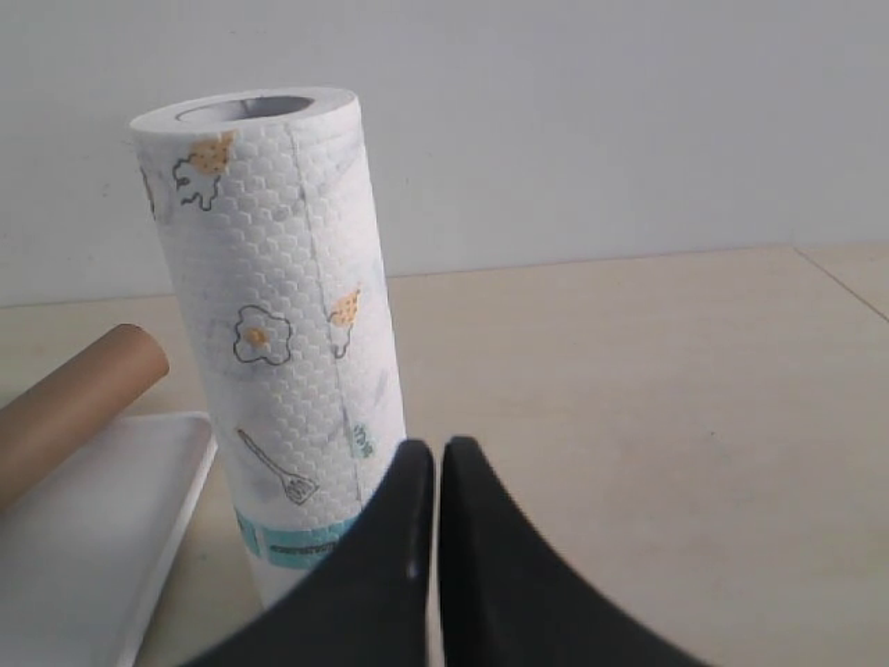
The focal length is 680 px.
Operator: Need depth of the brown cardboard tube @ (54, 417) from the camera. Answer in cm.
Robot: 44.0 cm
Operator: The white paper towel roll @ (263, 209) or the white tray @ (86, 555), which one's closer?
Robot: the white paper towel roll
